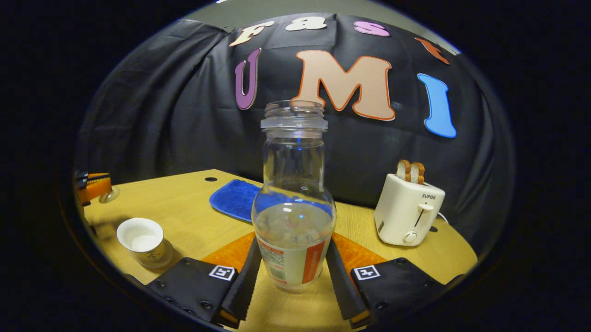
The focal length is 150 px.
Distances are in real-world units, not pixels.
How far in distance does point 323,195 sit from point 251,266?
0.261 ft

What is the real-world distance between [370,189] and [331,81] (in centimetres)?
45.7

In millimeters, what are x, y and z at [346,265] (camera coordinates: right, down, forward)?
(35, 77, 79)

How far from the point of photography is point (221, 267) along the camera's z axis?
65 millimetres

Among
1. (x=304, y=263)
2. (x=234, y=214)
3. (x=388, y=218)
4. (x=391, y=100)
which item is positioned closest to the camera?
(x=304, y=263)

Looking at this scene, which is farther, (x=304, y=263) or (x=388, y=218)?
(x=388, y=218)

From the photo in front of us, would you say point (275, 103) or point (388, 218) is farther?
point (388, 218)

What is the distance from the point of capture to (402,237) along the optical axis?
0.225 m

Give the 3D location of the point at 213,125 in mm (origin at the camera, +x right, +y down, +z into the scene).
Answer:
(-435, -267, 657)

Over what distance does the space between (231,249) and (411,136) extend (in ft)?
1.819

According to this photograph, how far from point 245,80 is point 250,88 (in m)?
0.103

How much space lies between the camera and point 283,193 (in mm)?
88

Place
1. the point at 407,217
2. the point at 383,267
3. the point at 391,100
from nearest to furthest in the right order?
the point at 383,267
the point at 407,217
the point at 391,100

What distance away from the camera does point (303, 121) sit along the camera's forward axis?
78 millimetres

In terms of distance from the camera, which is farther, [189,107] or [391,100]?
[189,107]

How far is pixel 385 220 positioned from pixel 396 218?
0.042 m

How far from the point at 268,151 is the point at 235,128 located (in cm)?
62.8

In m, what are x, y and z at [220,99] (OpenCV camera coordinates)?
(-0.386, -0.411, 0.605)

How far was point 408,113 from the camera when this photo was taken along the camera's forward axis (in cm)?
35.3

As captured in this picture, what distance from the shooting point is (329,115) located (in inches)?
18.21

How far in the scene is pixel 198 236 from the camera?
0.216 m

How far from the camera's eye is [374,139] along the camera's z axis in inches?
16.71

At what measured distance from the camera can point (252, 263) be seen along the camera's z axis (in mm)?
86
